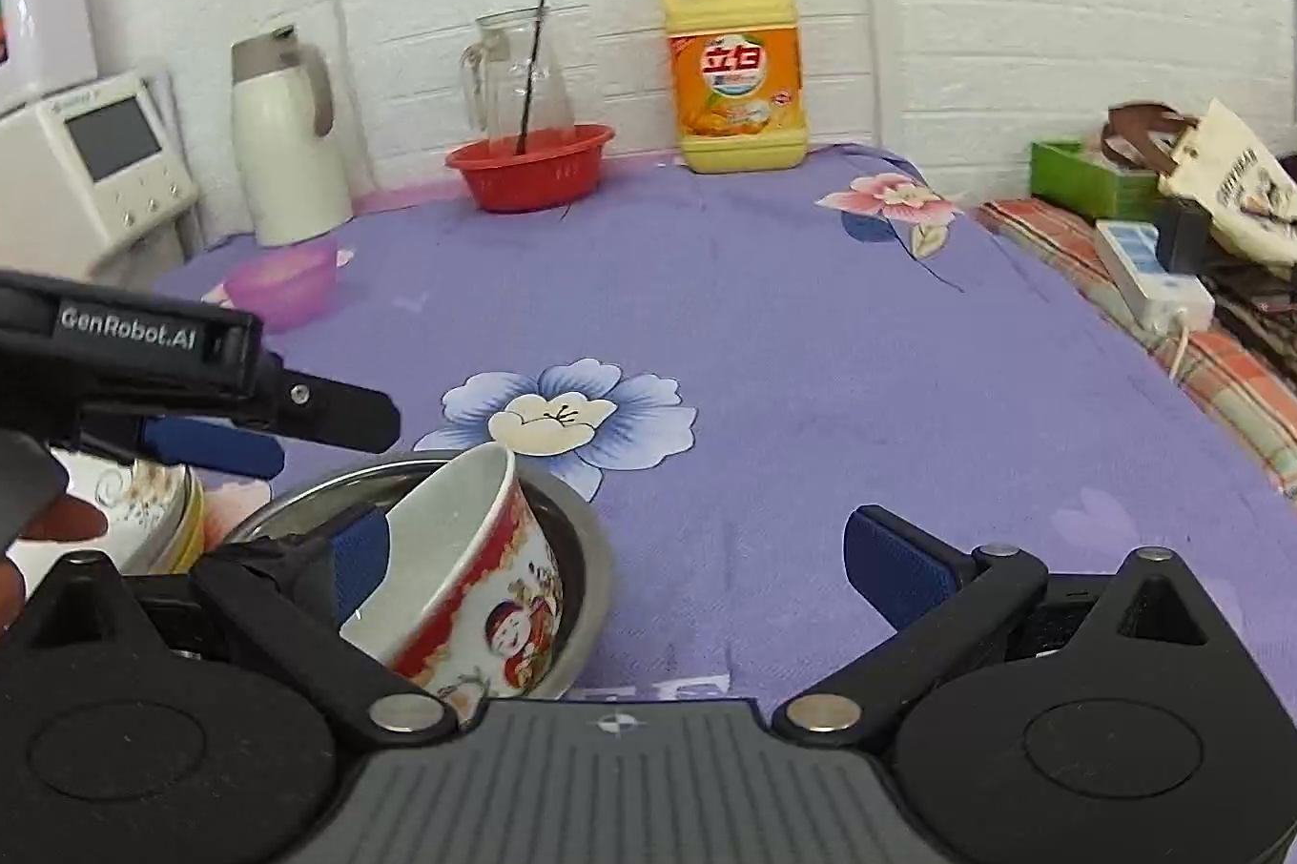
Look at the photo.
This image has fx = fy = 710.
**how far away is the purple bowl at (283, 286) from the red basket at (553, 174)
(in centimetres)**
30.5 cm

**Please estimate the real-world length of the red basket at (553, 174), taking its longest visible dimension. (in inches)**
5.6 in

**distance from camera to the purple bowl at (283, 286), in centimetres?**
49.2 cm

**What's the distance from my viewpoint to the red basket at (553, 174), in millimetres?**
699 mm

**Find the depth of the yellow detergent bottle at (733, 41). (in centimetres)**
69.3 cm

